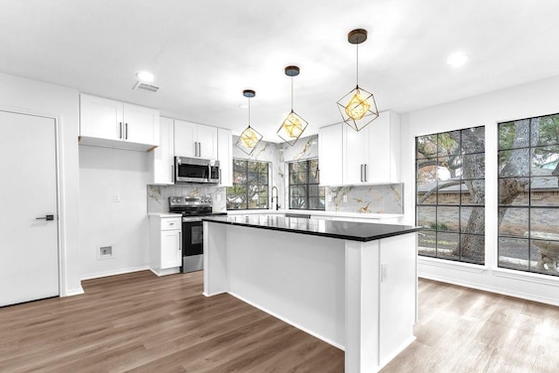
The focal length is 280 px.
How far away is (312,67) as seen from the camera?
2.85 metres

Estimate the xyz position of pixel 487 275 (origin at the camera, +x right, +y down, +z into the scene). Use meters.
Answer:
(2.61, 1.11, 3.43)

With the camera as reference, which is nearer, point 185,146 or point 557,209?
point 557,209

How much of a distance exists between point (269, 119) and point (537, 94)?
11.4 ft

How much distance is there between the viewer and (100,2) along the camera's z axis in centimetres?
199

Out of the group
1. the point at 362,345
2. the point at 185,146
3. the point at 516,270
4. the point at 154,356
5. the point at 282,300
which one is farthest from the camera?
the point at 185,146

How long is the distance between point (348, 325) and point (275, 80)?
254 cm

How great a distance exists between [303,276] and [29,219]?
3.16m

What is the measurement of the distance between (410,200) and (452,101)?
4.93ft

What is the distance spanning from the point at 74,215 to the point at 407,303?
379cm

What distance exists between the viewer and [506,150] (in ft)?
11.2

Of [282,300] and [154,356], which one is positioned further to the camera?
[282,300]

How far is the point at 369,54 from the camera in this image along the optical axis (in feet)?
8.42

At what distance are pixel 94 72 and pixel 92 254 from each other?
258 centimetres

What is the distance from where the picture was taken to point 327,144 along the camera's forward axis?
5.06m

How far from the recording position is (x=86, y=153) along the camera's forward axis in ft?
13.7

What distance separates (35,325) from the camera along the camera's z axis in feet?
8.70

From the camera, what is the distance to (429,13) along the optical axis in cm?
201

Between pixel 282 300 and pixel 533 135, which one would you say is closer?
pixel 282 300

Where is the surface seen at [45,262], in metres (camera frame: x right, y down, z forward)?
(-2.68, 0.87, 3.36)

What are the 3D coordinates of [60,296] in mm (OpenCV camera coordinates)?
(-2558, 1290, 3420)

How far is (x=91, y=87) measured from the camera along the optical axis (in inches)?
138

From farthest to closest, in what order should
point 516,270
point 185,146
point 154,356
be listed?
point 185,146 > point 516,270 > point 154,356
